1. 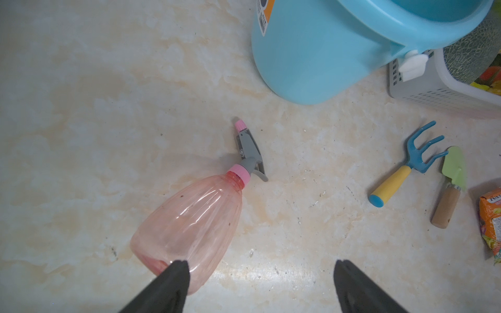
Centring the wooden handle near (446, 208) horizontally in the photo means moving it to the left.
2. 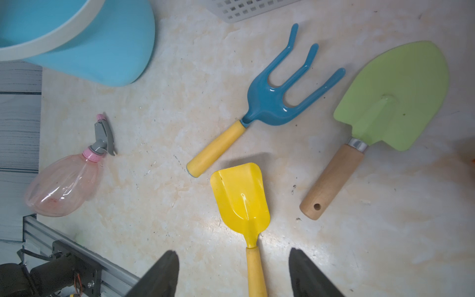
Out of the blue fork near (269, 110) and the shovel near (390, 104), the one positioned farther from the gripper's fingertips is the shovel.
